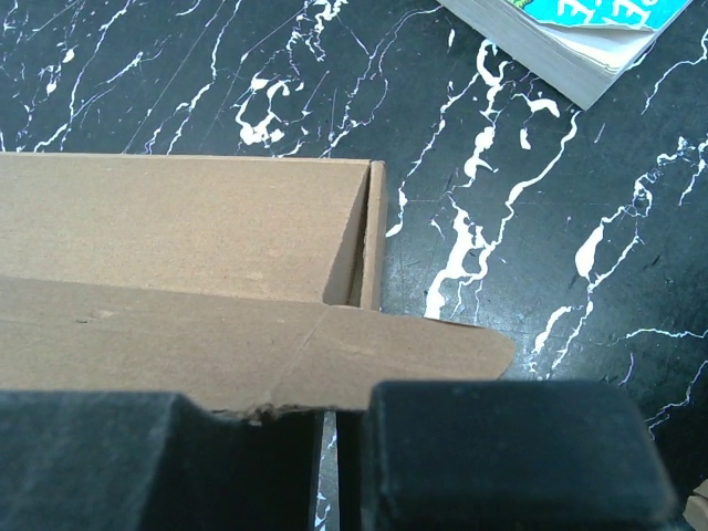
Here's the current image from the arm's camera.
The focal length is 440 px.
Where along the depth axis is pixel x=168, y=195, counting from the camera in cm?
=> ~14.6 centimetres
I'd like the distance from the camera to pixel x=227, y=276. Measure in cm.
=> ~11.0 centimetres
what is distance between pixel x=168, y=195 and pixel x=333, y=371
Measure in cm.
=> ~10.8 centimetres
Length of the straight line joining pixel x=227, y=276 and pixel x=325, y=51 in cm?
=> ~18.0 centimetres
